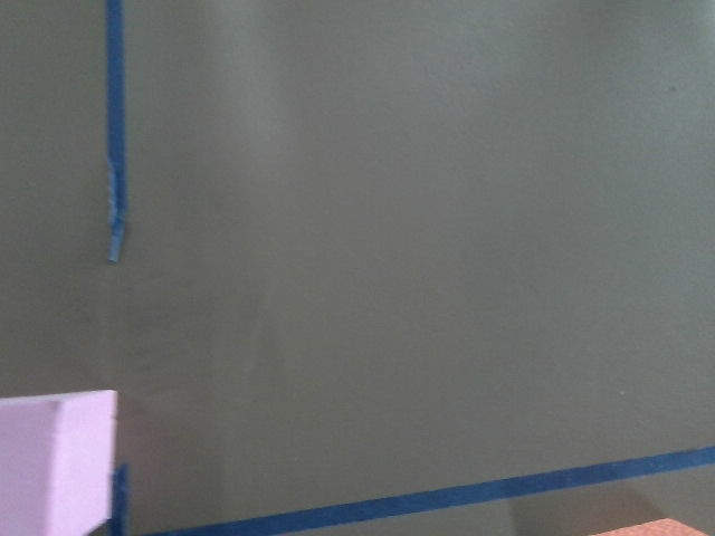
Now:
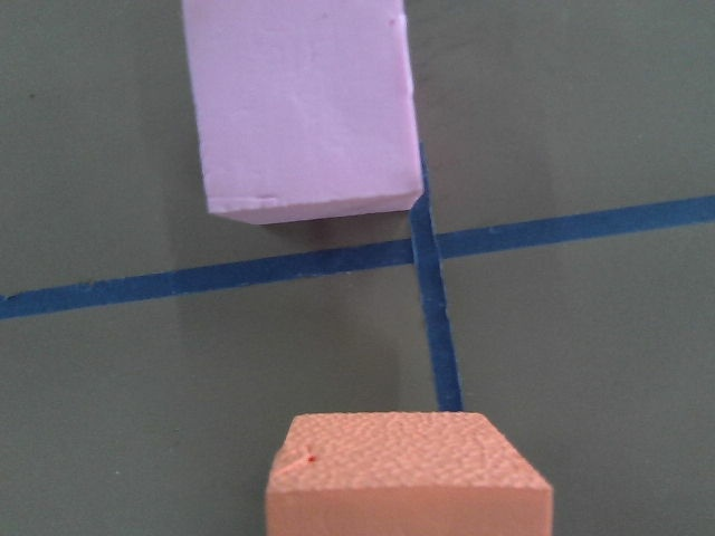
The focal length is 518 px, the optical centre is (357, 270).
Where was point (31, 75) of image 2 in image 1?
out of view
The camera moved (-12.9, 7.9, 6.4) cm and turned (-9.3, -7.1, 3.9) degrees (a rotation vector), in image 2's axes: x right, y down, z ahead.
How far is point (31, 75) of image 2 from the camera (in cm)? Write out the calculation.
Match in image 1: out of view, so can't triangulate
Depth by eye ≈ 20.1 cm
